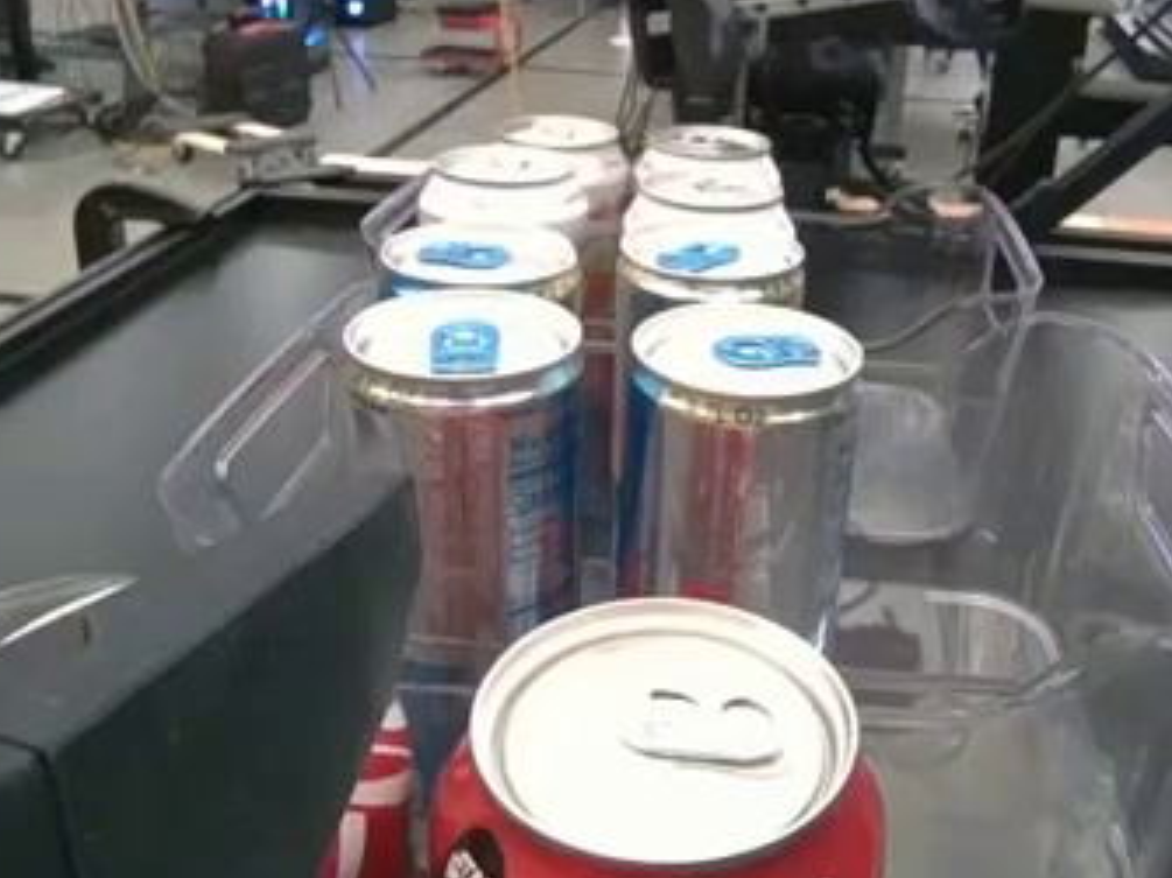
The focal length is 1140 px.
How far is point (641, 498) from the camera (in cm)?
24.6
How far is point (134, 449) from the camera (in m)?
0.467
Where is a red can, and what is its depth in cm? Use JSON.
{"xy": [662, 799], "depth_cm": 14.4}
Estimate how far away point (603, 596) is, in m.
0.275
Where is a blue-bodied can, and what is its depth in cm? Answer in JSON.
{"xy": [746, 369], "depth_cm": 24.2}
